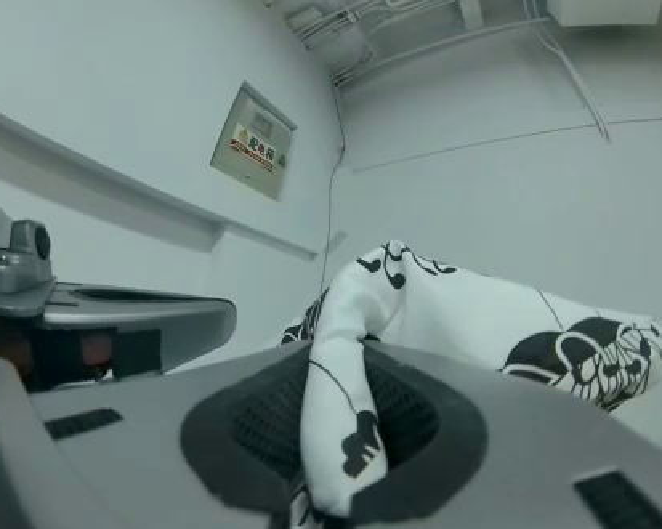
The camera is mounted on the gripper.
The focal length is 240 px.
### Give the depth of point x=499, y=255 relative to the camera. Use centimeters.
102.6 centimeters

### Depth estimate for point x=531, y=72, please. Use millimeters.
975 millimeters

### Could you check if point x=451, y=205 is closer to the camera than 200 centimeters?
Yes

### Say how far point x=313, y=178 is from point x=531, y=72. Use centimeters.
167.8 centimeters

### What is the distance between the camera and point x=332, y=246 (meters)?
1.583 meters

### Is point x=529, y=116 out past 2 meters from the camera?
No

